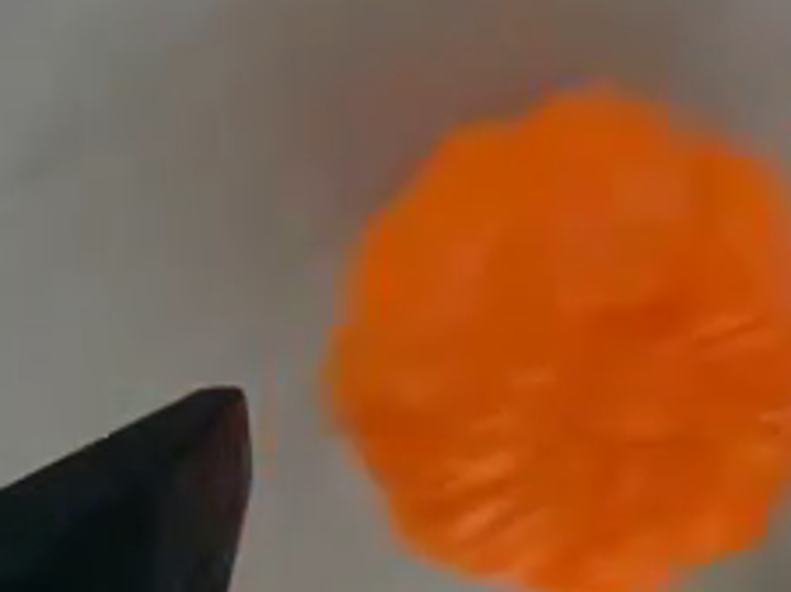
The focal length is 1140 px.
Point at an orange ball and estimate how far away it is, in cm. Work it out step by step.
Location: (582, 345)
Opposite edges: (530, 586), (638, 103)
Size in the image = √((638 - 530)² + (586 - 103)²) = 495 px
Physical size ≈ 5.8 cm
Depth = focal length · physical size / size in the image = 1140 · 5.8 / 495 = 13.4 cm
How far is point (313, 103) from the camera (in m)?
0.14
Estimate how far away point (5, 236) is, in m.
0.14
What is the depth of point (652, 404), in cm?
12.6
